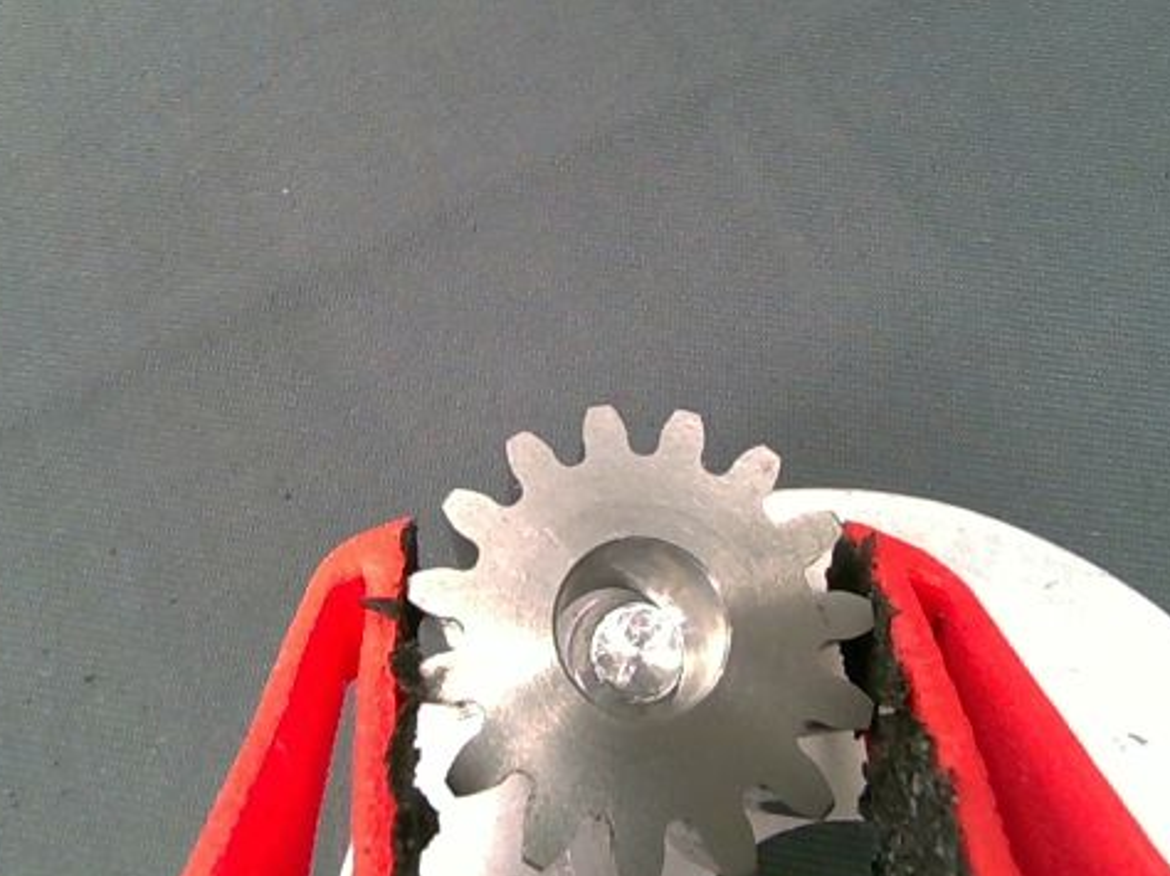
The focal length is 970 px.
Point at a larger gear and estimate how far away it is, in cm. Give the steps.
Location: (645, 657)
Edge pixels: (432, 691), (867, 604)
Apparent size = √((867 − 432)² + (691 − 604)²) = 444 px
Actual size ≈ 3.8 cm
Depth = focal length × actual size / apparent size = 970 × 3.8 / 444 = 8.3 cm
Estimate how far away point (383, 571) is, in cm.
8.4
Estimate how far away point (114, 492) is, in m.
0.154
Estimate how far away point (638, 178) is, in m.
0.168
